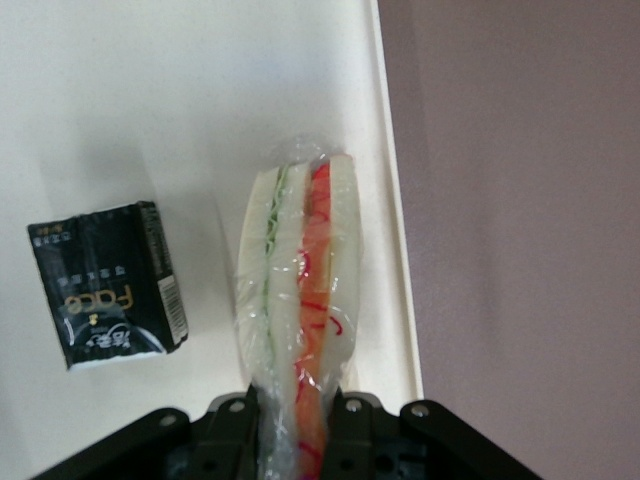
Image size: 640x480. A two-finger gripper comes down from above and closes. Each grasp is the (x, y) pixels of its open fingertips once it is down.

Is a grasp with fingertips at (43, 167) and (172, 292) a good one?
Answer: No

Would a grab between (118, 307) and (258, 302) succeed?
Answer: No

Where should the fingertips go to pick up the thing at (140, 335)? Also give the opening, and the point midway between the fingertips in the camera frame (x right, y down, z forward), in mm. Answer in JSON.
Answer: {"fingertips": [[30, 261], [196, 224]], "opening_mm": 88, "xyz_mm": [-108, 1, 195]}

